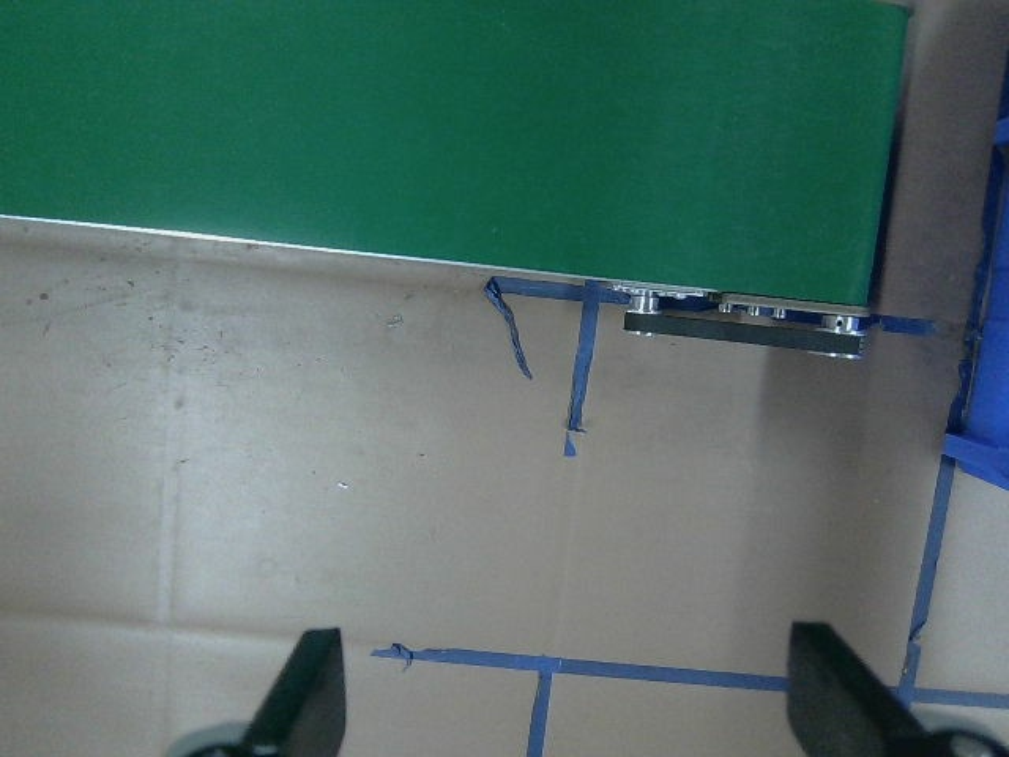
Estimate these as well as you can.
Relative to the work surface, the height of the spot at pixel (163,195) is 71 mm.
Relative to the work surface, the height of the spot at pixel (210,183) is 71 mm.
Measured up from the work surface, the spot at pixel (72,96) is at 71 mm.
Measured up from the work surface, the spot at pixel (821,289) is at 71 mm.
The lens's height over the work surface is 449 mm.
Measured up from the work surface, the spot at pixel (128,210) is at 72 mm.
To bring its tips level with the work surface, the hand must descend 297 mm.
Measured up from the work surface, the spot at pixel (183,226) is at 72 mm.
